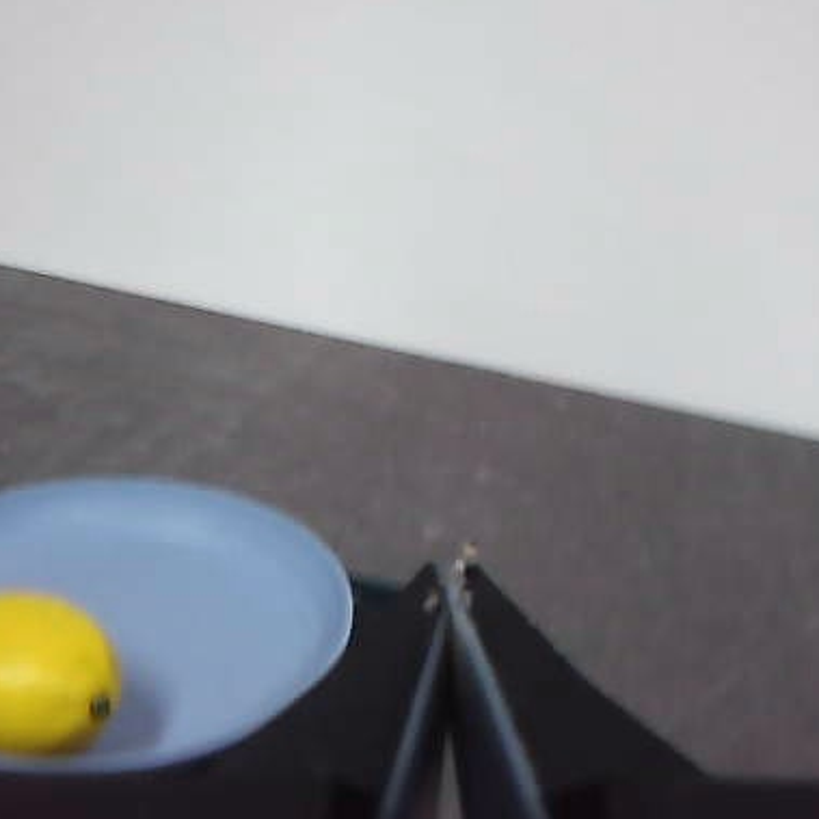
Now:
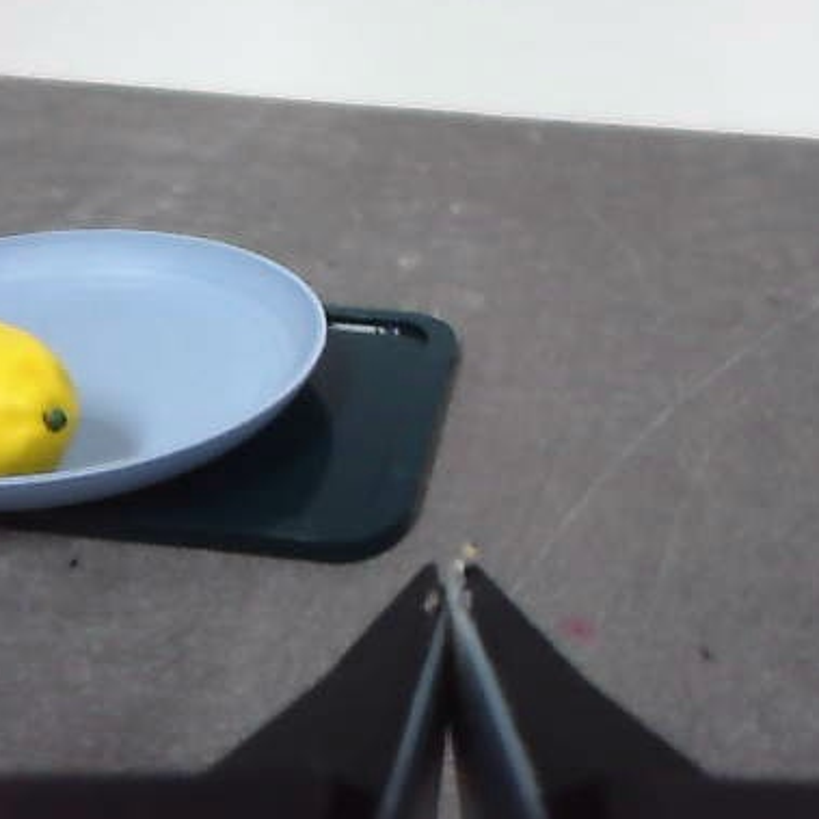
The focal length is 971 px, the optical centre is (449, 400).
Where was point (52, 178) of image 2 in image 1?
[116, 401]
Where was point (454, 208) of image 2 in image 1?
[480, 475]
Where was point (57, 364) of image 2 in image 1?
[108, 647]
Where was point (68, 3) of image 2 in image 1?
[153, 230]
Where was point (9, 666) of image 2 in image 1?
out of view
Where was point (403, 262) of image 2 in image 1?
[427, 532]
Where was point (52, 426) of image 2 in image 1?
[97, 713]
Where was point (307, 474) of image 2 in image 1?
hidden
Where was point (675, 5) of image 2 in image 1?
[700, 304]
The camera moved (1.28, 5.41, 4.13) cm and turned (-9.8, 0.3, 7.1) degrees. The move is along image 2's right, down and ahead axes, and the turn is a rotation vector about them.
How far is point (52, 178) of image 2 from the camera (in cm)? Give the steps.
In image 1: (116, 401)
Lens distortion: small
Corrected for the turn = (116, 401) rotated by (9.8, -0.3, -7.1) degrees = (99, 276)
Parallax in y = 276 − 178 = 98 px
Pixels from centre = 276 − 400 = -124 px
Depth = (focal length × move down − pixels from centre × move ahead) ÷ parallax = (971 × 5.41 − (-124) × 4.13) ÷ 98 = (5253.11 − (-512.12)) ÷ 98 = 5765.23 ÷ 98 = 58.8 cm
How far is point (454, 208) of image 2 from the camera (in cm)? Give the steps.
In image 1: (480, 475)
Lens distortion: small
Corrected for the turn = (480, 475) rotated by (9.8, -0.3, -7.1) degrees = (474, 305)
Parallax in y = 305 − 208 = 97 px
Pixels from centre = 305 − 400 = -95 px
Depth = (focal length × move down − pixels from centre × move ahead) ÷ parallax = (971 × 5.41 − (-95) × 4.13) ÷ 97 = (5253.11 − (-392.35)) ÷ 97 = 5645.46 ÷ 97 = 58.2 cm
